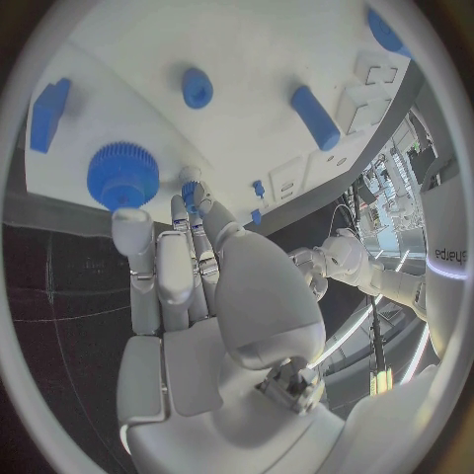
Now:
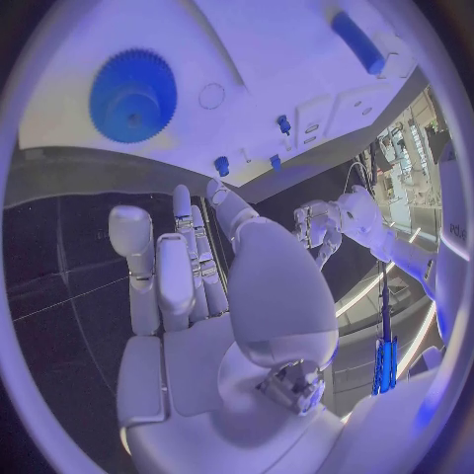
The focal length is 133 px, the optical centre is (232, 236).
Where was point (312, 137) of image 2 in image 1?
[289, 193]
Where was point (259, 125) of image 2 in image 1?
[235, 191]
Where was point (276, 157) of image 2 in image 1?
[256, 211]
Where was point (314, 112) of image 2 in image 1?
[287, 174]
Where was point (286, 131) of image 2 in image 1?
[260, 195]
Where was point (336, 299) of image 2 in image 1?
[329, 335]
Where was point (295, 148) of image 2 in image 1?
[274, 203]
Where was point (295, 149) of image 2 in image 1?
[274, 203]
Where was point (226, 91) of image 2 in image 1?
[201, 169]
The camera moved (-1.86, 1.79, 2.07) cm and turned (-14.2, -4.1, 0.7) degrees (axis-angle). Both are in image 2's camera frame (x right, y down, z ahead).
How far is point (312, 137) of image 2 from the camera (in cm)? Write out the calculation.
Match in image 1: (289, 193)
Lens distortion: too large to triangulate
Depth ≈ 19.1 cm
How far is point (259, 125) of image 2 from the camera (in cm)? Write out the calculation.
Match in image 1: (235, 191)
Lens distortion: too large to triangulate
Depth ≈ 14.7 cm
